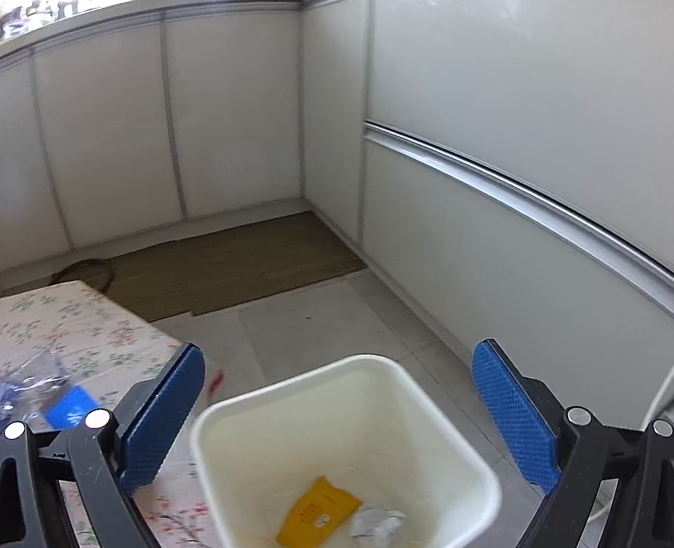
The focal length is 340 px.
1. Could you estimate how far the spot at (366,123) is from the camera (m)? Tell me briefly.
Around 0.672 metres.
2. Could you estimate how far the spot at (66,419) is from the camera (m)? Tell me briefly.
Around 0.221 metres.
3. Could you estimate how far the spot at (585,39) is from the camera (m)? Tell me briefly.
Around 0.226 metres.
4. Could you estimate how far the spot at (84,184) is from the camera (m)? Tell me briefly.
Around 0.769 metres.
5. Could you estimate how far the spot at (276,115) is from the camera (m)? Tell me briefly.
Around 0.943 metres.
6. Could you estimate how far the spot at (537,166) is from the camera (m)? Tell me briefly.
Around 0.352 metres.
